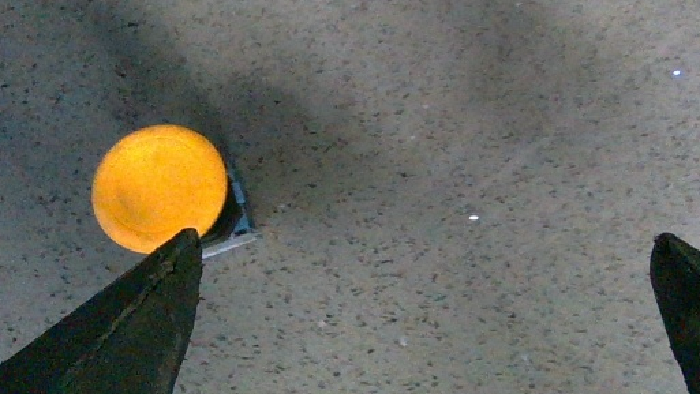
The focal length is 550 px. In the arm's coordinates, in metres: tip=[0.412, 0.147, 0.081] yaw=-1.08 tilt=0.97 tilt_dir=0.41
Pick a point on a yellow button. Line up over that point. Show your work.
Yellow button: pixel (161, 177)
Where the gripper would land: (356, 319)
Offset right in the picture ≈ -0.066 m
Offset up in the picture ≈ 0.031 m
Picture right, in the arm's axes = (cos(yaw), sin(yaw)) = (cos(-1.08), sin(-1.08)) = (0.471, -0.882)
Picture up, in the arm's axes = (-sin(yaw), cos(yaw)) = (0.882, 0.471)
Move = offset right × picture right + offset up × picture up = -0.066 × (0.471, -0.882) + 0.031 × (0.882, 0.471) = (-0.004, 0.073) m
Goal = tip + move = (0.412, 0.147) + (-0.004, 0.073) = (0.408, 0.220) m
Distance to move = √((-0.004)² + 0.073²) = 0.073 m
Lined up to begin with (within 0.02 m)? 0.073 ≥ 0.02, so no
